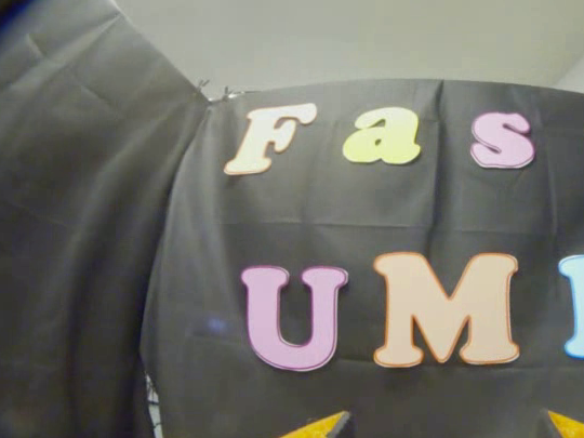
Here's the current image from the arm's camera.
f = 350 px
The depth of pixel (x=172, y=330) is 41.8 in.
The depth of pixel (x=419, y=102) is 43.9 in.
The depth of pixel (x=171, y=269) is 44.8 in.
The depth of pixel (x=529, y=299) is 27.9 in.
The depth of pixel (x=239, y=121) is 55.4 in.
